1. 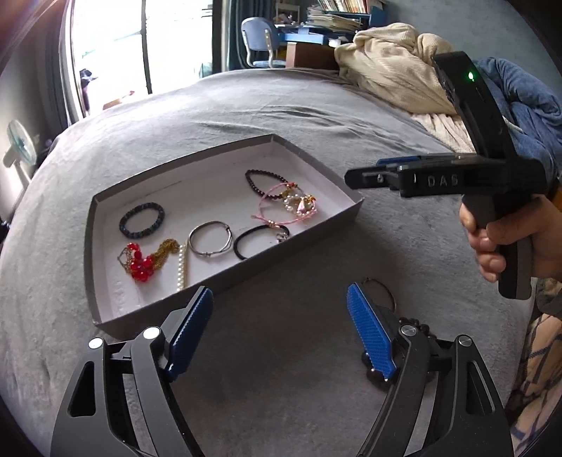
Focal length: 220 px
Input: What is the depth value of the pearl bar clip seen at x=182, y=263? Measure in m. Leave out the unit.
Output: 0.192
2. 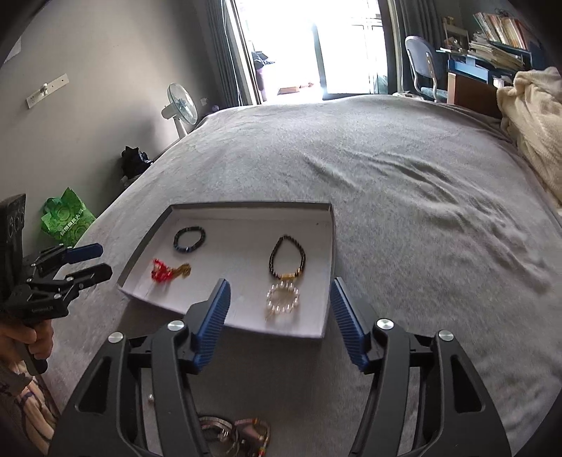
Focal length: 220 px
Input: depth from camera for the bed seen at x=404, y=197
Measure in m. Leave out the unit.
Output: 0.324
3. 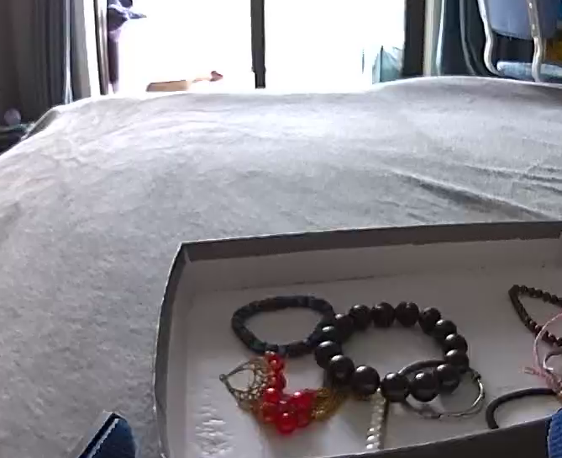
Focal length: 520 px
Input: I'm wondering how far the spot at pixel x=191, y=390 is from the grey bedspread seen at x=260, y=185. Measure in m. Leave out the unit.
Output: 0.315
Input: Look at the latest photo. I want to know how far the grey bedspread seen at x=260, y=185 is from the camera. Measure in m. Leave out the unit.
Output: 0.536
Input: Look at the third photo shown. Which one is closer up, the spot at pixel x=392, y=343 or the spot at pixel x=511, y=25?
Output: spot at pixel x=392, y=343
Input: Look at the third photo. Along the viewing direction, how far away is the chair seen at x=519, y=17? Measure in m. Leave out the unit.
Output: 1.320
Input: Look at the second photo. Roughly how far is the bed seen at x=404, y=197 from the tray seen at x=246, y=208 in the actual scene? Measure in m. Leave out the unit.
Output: 0.269
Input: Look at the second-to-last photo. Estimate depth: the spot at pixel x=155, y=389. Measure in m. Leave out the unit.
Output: 0.042
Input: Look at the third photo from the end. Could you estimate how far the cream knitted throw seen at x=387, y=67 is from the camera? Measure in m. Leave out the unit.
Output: 0.668
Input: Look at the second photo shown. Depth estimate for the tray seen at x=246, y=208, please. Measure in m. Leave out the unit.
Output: 0.341
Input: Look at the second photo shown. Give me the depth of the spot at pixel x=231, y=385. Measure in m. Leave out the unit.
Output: 0.179
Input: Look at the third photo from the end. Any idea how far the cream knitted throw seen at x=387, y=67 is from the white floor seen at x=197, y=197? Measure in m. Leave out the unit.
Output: 0.989
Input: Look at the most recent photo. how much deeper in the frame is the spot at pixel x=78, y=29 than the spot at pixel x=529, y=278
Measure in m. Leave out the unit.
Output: 1.904
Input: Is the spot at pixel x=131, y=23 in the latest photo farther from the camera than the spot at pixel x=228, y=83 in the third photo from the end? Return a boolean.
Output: True
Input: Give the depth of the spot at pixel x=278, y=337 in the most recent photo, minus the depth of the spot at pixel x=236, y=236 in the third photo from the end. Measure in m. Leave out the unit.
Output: 0.067
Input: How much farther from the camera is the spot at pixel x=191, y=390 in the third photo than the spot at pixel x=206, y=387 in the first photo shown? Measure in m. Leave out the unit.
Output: 0.124
